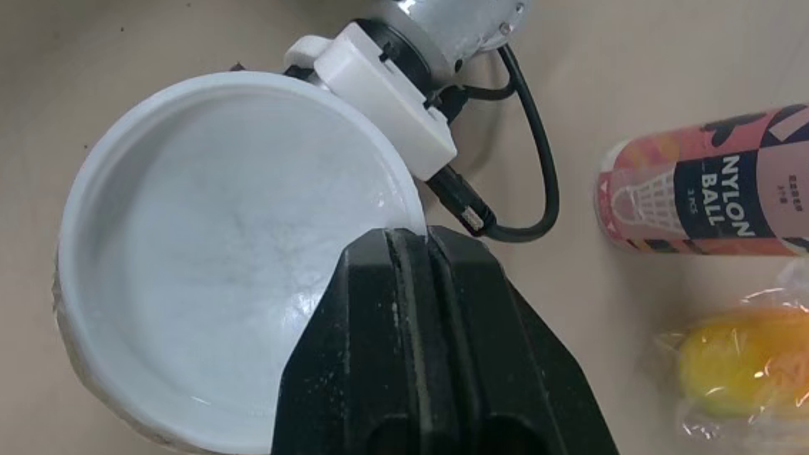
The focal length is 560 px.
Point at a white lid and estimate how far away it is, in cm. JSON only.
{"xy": [214, 208], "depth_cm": 10.7}
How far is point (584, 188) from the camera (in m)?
0.315
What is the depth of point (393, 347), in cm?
6.3
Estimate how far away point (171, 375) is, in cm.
9.9
